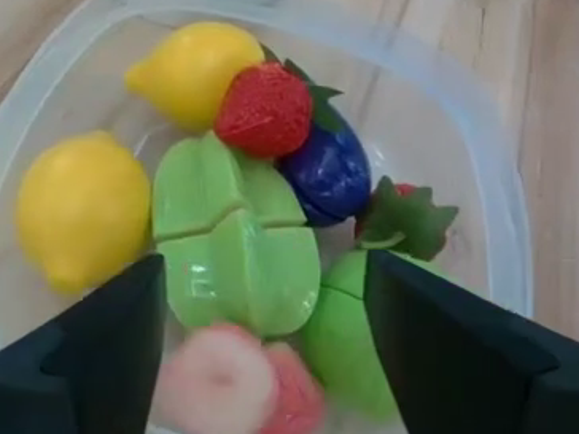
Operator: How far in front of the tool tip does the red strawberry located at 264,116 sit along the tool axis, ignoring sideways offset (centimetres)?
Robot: 6.2 centimetres
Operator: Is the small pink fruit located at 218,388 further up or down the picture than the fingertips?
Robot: down
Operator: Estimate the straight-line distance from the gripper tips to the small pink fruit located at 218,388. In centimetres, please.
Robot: 3.5 centimetres
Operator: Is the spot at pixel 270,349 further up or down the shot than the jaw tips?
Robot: down
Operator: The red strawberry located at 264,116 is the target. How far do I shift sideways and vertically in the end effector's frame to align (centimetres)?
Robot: 0.5 centimetres to the right / 2.1 centimetres up
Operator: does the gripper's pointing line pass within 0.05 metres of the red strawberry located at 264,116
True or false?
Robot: true
